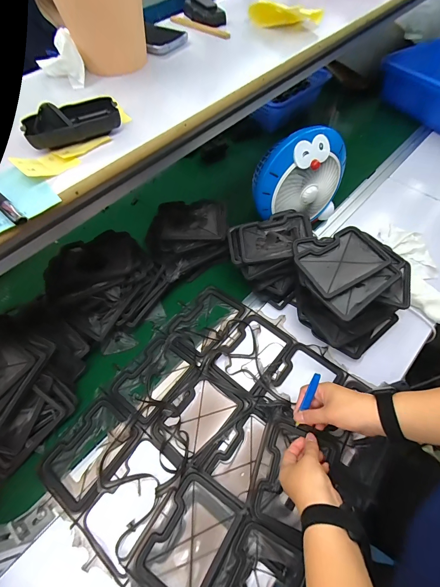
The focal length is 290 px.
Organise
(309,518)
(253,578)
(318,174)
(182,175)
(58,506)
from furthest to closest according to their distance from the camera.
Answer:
(182,175) → (318,174) → (58,506) → (253,578) → (309,518)

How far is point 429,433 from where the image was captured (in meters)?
0.38

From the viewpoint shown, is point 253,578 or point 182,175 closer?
point 253,578

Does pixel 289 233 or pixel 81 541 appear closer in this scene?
pixel 81 541

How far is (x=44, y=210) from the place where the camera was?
1.001ft

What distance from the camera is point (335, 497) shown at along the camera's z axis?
0.37 metres

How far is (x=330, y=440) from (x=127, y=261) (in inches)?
18.69

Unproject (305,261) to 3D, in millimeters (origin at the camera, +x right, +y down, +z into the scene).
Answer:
(157, -58, 540)

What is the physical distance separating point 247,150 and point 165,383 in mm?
917

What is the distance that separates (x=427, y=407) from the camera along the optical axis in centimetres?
37.8

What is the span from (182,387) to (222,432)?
0.11 m

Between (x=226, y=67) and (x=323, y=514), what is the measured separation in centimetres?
72.3

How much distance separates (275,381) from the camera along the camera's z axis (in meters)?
0.57

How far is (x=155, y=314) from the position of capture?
0.66m

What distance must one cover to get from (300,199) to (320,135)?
13.0 centimetres

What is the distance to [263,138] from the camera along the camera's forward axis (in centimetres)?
103.9

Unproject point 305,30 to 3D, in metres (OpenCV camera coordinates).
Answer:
(0.149, -0.460, 0.513)

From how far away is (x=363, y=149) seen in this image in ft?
4.42

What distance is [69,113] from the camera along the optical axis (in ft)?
1.21

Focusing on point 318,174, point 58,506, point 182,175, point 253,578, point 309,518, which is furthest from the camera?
point 182,175

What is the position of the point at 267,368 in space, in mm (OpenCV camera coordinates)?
(93, 146, 570)

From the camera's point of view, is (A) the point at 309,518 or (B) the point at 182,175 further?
(B) the point at 182,175

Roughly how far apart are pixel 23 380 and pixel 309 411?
1.575ft
